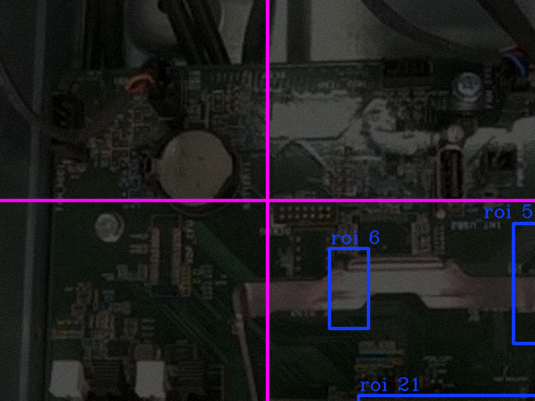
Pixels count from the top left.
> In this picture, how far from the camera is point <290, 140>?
~0.209 meters
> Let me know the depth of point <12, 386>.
~0.195 meters
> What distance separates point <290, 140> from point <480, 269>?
~0.060 meters
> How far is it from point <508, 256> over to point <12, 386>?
~0.128 meters
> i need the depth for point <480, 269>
~0.193 meters
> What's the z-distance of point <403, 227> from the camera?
~0.199 meters
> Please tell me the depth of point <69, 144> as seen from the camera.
~0.209 meters
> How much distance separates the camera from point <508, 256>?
~0.193 meters
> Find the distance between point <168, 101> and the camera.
~0.208 meters
